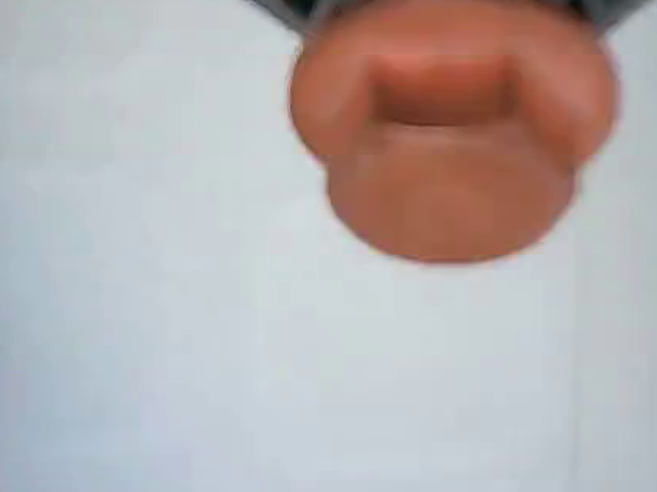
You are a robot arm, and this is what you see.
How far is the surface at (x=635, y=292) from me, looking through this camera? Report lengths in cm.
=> The camera is 26.2 centimetres from the surface at (x=635, y=292).
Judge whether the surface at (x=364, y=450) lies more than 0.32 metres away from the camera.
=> no
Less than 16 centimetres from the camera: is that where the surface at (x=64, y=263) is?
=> no
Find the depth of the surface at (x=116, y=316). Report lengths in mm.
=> Estimated at 269 millimetres.
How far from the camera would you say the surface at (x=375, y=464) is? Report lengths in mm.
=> Somewhere near 256 millimetres.
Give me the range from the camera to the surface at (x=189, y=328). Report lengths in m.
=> 0.267 metres.
